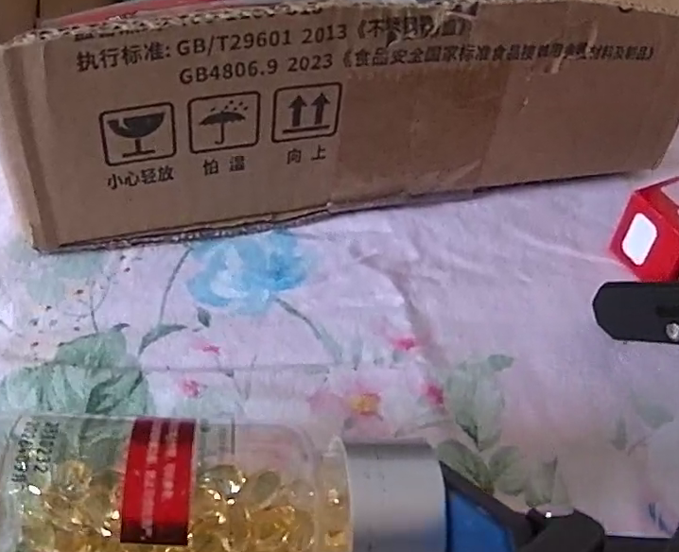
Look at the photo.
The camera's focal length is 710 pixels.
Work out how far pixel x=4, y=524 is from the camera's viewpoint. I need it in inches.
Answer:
About 4.3 in from the camera.
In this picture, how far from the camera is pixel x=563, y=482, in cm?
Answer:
I'd say 18.3 cm.
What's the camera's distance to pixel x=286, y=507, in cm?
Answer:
Roughly 12.3 cm.
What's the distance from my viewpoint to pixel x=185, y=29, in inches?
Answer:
Maybe 6.5 in.
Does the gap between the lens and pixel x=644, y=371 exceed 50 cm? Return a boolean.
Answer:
False
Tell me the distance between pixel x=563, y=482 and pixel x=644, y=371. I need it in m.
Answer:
Best guess: 0.054 m.
